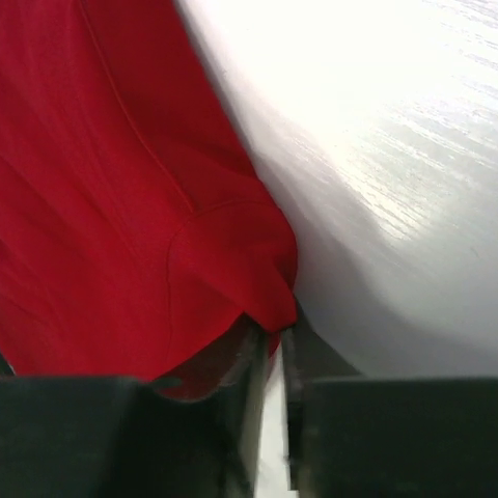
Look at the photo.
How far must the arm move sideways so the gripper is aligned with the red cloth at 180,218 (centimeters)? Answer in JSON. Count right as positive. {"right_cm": -3.5}
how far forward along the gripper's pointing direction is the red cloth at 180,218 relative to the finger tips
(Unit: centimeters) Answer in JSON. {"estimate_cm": 2.3}
